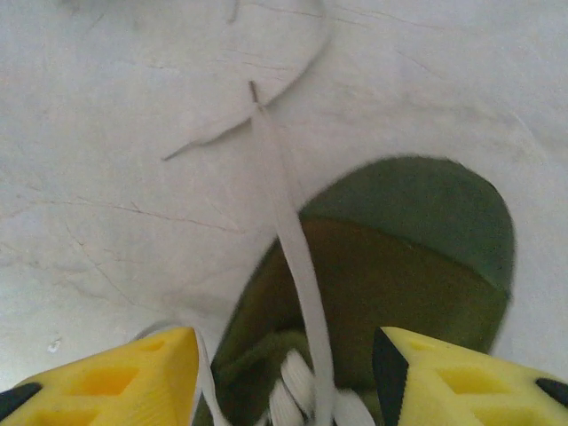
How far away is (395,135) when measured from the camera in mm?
174

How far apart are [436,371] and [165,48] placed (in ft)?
0.647

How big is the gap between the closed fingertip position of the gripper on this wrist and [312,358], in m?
0.034

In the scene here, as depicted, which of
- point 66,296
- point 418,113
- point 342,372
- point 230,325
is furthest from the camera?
point 66,296

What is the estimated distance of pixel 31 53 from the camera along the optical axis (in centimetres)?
20.2

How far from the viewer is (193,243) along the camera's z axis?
0.187 meters

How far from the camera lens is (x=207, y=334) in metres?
0.185

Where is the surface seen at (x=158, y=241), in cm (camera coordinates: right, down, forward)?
(-6.6, 1.5, 19.0)

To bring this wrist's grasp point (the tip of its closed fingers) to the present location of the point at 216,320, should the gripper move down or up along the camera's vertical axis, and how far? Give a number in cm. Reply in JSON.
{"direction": "down", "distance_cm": 2.1}

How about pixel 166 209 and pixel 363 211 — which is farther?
pixel 166 209

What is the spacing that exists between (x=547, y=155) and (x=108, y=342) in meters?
0.245

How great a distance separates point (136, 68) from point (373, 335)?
18.2 cm

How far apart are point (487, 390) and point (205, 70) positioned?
0.601ft

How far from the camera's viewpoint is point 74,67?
19.8 centimetres

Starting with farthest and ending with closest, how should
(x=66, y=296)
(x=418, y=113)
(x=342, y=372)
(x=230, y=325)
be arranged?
1. (x=66, y=296)
2. (x=418, y=113)
3. (x=230, y=325)
4. (x=342, y=372)

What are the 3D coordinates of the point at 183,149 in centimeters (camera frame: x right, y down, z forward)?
(-5.2, -3.5, 18.9)

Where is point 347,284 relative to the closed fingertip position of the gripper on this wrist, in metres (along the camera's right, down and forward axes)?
(0.025, -0.008, 0.044)

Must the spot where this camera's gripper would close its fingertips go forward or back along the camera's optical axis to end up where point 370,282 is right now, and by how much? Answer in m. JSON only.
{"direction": "forward", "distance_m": 0.042}

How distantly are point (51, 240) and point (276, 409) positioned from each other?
0.161 m

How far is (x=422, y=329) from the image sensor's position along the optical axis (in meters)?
0.129

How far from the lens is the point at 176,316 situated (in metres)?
0.187

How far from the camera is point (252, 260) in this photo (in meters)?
0.182

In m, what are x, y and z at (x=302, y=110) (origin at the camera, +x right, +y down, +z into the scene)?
(0.012, -0.054, 0.180)

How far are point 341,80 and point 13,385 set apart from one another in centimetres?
25.0

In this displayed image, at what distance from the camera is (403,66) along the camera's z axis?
174 mm

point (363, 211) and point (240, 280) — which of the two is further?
point (240, 280)
